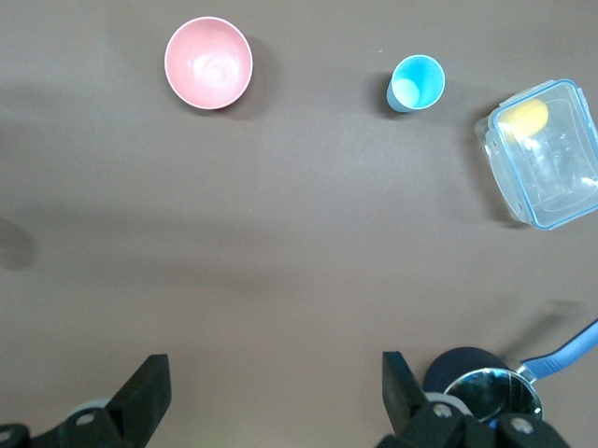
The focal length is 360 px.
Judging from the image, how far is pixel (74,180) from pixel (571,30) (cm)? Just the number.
86.1
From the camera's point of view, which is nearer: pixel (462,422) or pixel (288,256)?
pixel (462,422)
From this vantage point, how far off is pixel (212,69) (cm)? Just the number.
58.5
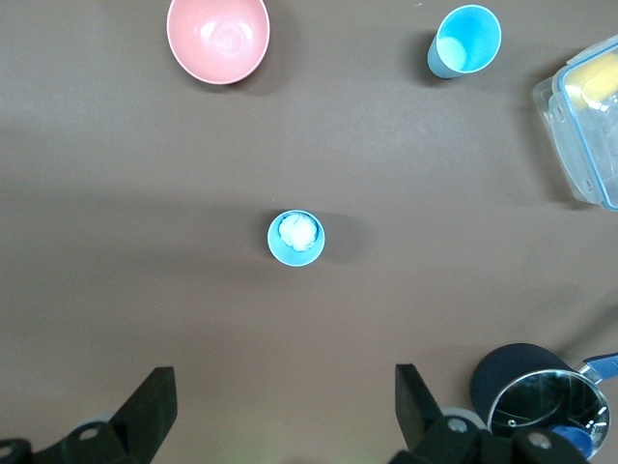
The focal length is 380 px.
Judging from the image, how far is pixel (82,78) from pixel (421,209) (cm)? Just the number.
54.0
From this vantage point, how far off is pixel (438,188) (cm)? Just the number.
55.6
